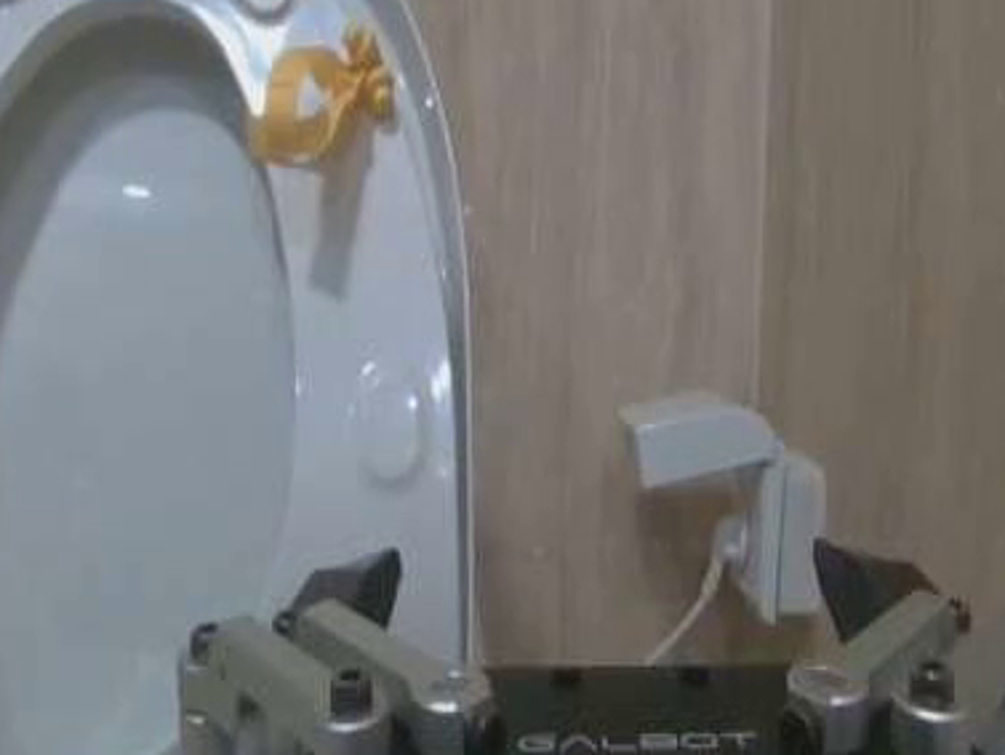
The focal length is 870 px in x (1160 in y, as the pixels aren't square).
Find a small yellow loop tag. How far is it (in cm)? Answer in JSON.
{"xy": [353, 84], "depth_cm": 43.9}
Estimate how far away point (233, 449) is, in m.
0.477
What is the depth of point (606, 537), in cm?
75.0
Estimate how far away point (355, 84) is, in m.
0.440
